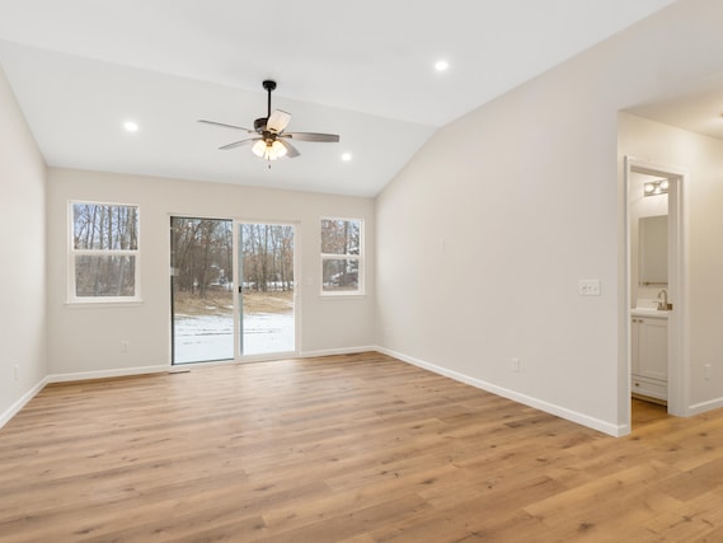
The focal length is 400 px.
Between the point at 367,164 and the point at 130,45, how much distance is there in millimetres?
3078

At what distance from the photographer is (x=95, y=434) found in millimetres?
3204

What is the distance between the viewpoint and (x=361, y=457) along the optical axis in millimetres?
2758

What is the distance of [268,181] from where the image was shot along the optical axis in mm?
5698

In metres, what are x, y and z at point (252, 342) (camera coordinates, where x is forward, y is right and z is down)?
(5.80, -1.59, 1.04)

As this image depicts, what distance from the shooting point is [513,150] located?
3.89 m

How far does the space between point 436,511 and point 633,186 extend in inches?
162

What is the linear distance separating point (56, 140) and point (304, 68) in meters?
2.94

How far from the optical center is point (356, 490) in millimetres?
2330

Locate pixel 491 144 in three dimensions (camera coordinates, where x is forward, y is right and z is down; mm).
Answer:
(4162, 1358, -1330)

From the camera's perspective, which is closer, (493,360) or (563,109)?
(563,109)

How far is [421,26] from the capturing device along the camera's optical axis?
9.63ft

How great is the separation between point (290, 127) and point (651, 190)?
4.06 meters

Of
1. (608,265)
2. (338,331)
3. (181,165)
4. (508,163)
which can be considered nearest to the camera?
(608,265)

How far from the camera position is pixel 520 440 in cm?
300

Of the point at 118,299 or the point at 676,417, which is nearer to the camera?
the point at 676,417

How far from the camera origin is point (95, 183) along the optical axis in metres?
4.97

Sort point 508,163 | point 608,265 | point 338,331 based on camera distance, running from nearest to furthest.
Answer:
point 608,265 → point 508,163 → point 338,331

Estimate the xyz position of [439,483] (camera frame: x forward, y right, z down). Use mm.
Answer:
(2384, 465, 1273)

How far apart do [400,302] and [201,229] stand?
3.00 metres

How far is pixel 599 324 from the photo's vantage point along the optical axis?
316 cm

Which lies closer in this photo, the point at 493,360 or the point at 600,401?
the point at 600,401

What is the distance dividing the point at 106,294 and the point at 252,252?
1901 millimetres
